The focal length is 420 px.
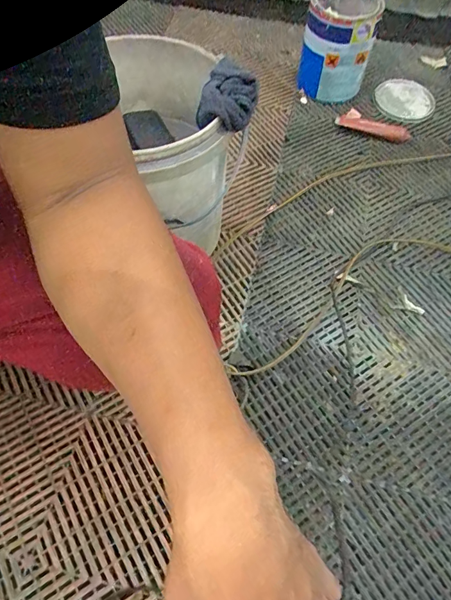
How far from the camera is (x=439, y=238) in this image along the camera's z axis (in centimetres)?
82.1

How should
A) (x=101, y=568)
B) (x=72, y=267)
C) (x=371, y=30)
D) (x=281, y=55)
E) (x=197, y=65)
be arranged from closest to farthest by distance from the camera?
(x=72, y=267) < (x=101, y=568) < (x=197, y=65) < (x=371, y=30) < (x=281, y=55)

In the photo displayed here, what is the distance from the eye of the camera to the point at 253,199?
880 millimetres

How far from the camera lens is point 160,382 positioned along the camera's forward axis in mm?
242

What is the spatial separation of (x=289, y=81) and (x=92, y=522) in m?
1.04

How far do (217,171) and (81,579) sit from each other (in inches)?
22.89

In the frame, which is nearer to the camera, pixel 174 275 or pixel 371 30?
pixel 174 275

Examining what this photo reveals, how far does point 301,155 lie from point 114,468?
0.74 m

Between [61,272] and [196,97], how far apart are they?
1.740ft

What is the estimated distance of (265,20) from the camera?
45.09 inches

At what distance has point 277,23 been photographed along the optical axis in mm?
1129

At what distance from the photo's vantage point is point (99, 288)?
0.847 ft

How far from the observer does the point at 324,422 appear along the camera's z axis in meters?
0.67

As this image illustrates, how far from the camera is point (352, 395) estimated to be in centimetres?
68.8

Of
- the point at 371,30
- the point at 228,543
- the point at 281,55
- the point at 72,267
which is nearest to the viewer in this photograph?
the point at 228,543

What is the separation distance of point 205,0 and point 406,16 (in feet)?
1.87

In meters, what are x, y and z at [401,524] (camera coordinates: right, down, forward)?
(0.249, 0.317, 0.604)

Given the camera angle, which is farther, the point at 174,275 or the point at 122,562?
the point at 122,562

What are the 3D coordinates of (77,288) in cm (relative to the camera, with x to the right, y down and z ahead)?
(-9.2, -0.7, 26.3)

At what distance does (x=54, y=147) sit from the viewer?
27.3cm

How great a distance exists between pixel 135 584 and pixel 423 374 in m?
0.53

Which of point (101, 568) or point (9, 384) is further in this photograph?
point (9, 384)

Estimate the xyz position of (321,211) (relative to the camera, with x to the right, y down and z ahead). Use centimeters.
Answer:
(19.6, -18.3, 86.0)
